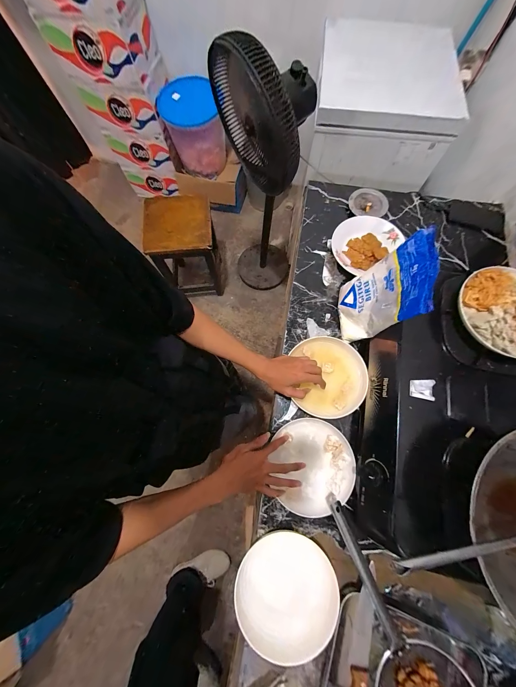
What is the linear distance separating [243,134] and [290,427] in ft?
2.93

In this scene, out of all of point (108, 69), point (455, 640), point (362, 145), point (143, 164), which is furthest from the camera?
point (143, 164)

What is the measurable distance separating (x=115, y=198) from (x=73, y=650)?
2451mm

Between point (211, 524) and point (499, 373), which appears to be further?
point (211, 524)

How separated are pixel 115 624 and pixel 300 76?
2.19 metres

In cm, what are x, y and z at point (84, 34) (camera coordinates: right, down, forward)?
(-66.2, -118.4, 89.0)

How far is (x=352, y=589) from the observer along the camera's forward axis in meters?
0.43

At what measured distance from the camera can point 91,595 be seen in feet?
3.80

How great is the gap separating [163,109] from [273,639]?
1895mm

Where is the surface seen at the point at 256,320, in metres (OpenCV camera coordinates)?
(-0.011, -0.143, 1.440)

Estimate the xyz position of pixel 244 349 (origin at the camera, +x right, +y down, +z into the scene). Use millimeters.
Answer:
(-29, 13, 490)

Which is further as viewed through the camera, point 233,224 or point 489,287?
point 233,224

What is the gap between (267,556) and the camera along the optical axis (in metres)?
0.46

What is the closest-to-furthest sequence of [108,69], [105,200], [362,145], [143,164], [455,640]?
1. [455,640]
2. [362,145]
3. [108,69]
4. [143,164]
5. [105,200]

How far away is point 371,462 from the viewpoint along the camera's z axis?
46.7 centimetres

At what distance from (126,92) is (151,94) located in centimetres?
10.8

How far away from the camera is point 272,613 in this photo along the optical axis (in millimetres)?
431

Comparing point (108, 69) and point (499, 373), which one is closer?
point (499, 373)

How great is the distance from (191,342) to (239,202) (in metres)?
1.51

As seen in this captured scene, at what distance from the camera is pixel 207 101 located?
3.797ft

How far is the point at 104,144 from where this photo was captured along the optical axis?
1.31 metres

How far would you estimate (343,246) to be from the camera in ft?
2.19

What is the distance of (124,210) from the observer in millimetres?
1640
